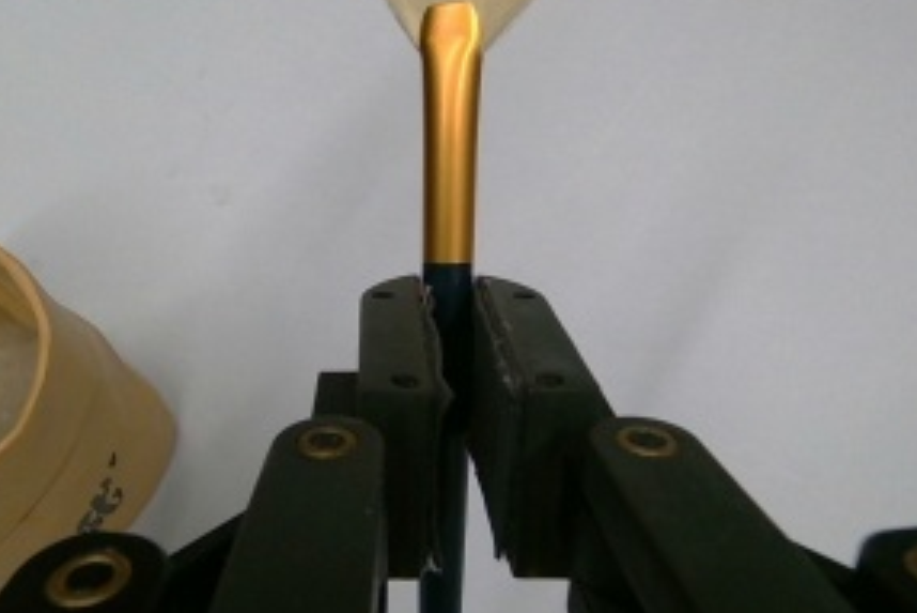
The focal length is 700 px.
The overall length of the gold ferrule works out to 3.4 cm.
